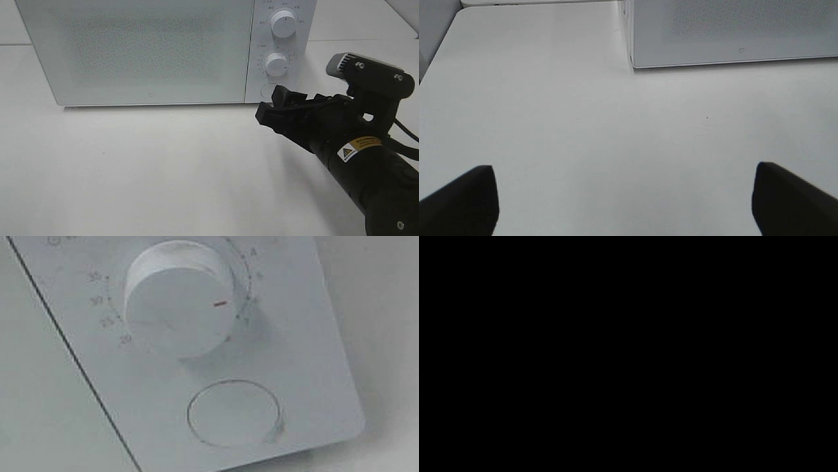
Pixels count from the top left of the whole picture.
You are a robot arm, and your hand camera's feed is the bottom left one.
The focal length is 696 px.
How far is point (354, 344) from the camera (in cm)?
35.5
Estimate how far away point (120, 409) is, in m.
0.27
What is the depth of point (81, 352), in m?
0.25
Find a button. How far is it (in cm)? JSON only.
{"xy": [232, 415], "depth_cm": 26.6}
